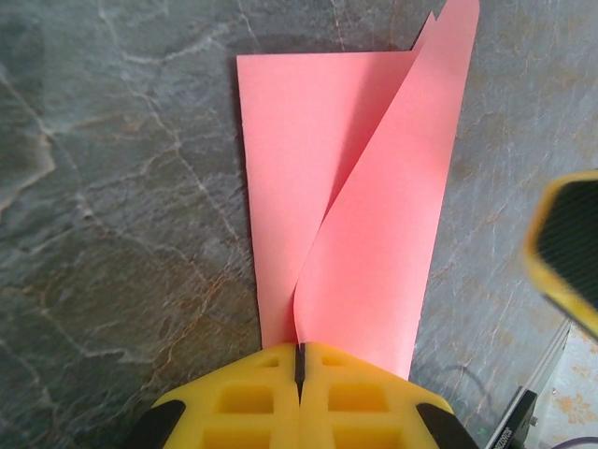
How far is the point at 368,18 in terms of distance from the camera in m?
0.08

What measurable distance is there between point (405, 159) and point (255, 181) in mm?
52

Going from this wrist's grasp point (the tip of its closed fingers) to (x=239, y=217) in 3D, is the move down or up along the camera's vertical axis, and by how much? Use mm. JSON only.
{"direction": "up", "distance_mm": 36}

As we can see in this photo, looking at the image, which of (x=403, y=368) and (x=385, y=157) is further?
(x=403, y=368)

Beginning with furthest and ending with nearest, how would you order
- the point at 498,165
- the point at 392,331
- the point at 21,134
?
the point at 498,165
the point at 392,331
the point at 21,134

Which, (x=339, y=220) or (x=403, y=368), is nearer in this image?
(x=339, y=220)

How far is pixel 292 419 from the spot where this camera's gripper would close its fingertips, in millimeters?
35

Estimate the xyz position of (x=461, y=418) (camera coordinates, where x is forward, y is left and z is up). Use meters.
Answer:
(0.235, -0.108, -0.125)

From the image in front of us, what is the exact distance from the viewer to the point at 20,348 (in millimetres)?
51

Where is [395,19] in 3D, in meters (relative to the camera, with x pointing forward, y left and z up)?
(0.091, -0.025, 0.052)

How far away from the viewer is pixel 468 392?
0.23 meters

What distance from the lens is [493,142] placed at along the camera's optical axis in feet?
0.52

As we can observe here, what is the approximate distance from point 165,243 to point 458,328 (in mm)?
168

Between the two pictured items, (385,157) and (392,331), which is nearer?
(385,157)

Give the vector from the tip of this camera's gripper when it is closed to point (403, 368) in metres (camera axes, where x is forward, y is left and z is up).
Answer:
(0.043, -0.039, -0.018)

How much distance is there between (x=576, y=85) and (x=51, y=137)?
29.2cm

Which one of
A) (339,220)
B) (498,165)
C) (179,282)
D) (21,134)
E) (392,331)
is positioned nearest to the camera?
(21,134)

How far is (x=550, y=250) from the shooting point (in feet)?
0.24

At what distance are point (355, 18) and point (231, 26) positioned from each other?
3.4 centimetres

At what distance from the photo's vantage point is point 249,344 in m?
0.08

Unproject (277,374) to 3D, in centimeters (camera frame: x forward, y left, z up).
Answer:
(7.3, 0.3, -3.0)

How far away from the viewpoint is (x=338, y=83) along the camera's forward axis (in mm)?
81

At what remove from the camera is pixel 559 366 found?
565mm

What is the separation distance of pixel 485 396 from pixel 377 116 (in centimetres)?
26.4

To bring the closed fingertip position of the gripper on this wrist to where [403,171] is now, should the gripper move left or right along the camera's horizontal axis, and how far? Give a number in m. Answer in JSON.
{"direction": "right", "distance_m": 0.030}

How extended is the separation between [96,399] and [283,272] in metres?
0.04

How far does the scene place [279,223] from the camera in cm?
7.9
